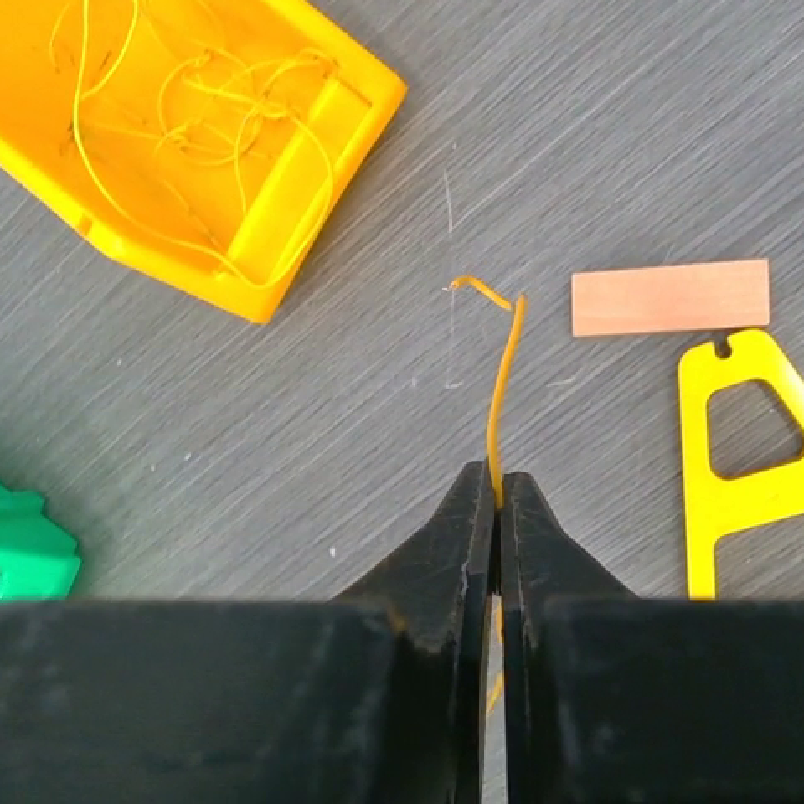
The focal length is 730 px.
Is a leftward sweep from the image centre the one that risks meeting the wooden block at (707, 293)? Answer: No
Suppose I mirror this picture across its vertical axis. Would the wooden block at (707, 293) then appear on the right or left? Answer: Left
